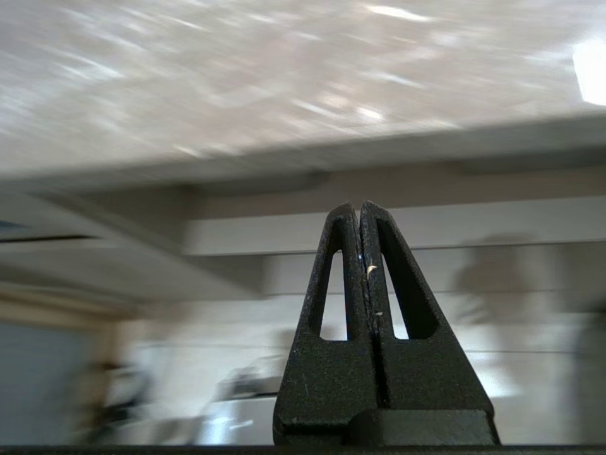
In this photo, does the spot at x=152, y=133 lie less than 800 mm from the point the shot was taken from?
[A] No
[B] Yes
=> B
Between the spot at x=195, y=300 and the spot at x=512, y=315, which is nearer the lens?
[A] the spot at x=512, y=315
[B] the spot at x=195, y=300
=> A
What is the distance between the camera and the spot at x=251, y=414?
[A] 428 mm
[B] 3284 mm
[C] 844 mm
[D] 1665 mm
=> C
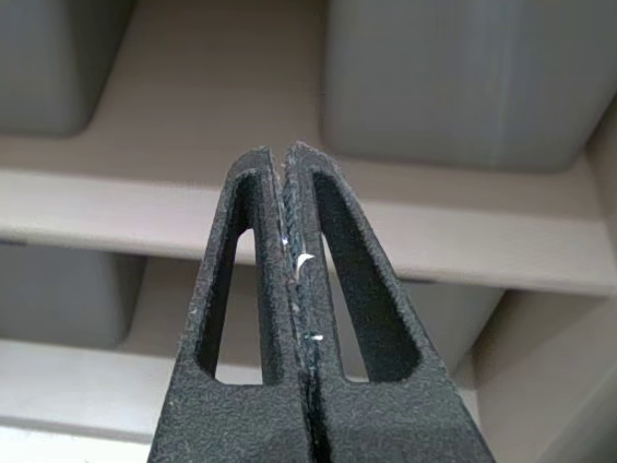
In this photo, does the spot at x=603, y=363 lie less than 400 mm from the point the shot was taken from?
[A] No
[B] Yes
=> A
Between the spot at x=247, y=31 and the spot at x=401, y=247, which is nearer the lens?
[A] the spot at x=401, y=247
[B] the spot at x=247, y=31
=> A
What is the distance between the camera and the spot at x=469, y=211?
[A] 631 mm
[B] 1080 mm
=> A
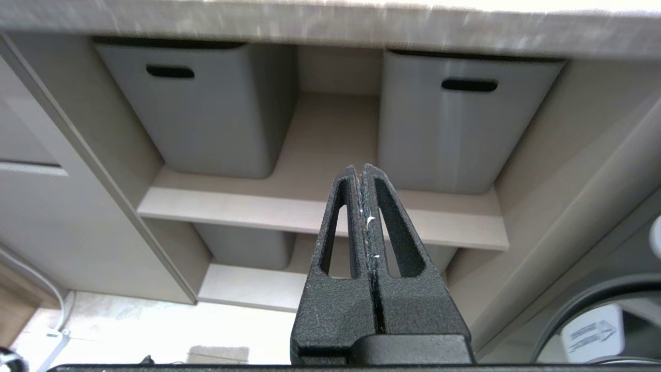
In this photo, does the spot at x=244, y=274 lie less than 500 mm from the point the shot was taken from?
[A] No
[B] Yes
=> A
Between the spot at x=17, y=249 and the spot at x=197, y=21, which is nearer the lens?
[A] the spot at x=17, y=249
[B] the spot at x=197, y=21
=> B
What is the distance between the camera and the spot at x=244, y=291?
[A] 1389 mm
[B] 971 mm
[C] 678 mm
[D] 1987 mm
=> B
